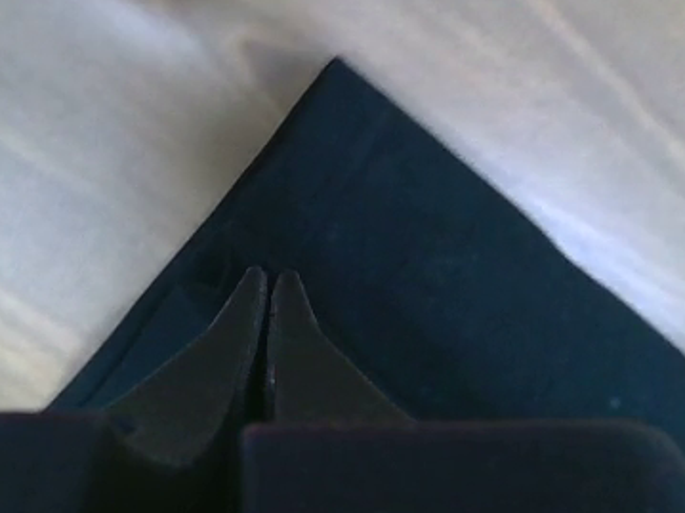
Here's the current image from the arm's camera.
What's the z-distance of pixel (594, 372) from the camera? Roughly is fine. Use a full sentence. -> Relative to the camera, pixel (594, 372) sits at a depth of 218 mm.
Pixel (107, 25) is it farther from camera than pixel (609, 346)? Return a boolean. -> false
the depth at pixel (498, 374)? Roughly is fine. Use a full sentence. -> Pixel (498, 374) has a depth from the camera of 214 mm.
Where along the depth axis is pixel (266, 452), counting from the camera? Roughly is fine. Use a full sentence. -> The distance between the camera and pixel (266, 452) comes out to 35 mm.
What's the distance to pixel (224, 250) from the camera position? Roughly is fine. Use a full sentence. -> The z-distance from the camera to pixel (224, 250) is 197 mm.
